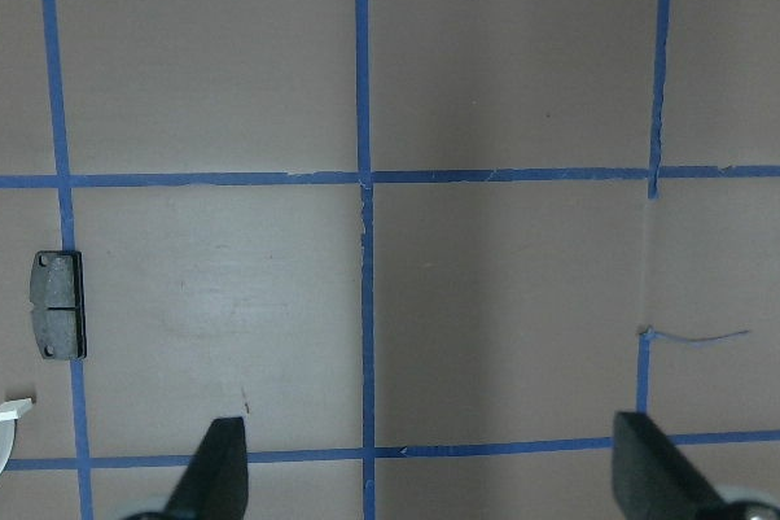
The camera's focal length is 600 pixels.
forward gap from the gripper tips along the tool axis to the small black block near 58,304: 31.5 centimeters
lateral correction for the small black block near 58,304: left
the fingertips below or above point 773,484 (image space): above
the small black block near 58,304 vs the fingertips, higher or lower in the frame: higher
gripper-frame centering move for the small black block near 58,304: left: 27.1 centimeters and down: 5.3 centimeters
